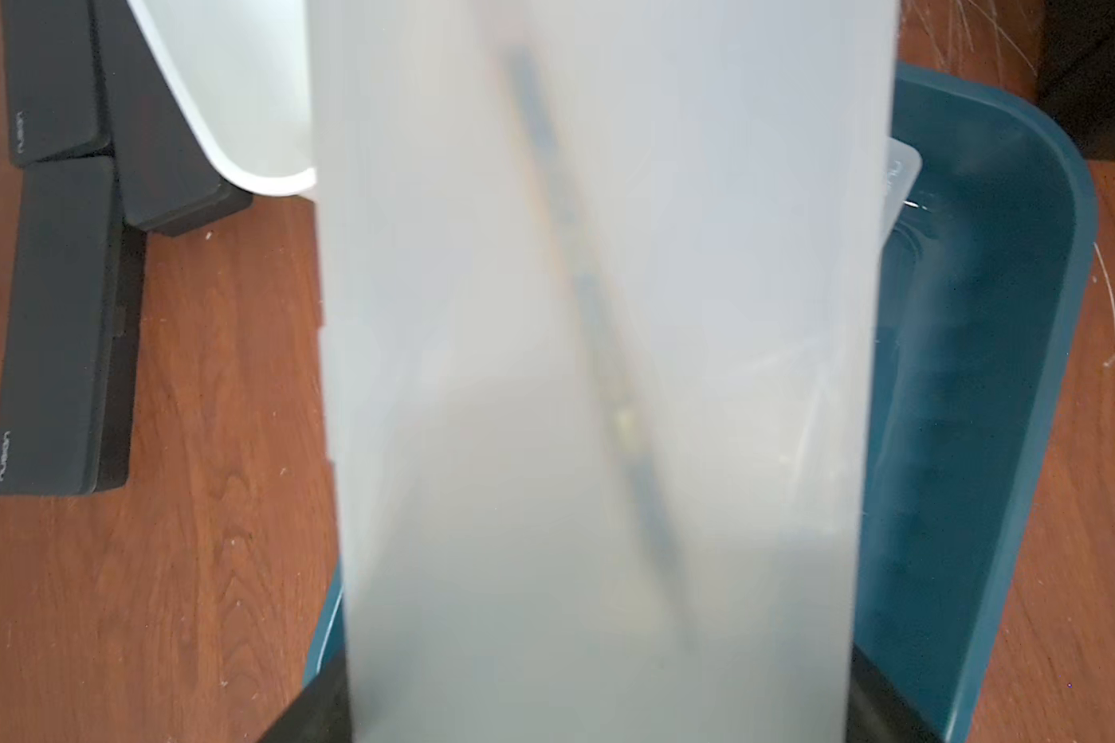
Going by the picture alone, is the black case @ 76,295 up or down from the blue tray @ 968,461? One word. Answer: Up
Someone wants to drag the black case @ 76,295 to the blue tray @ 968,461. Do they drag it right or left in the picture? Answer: Right
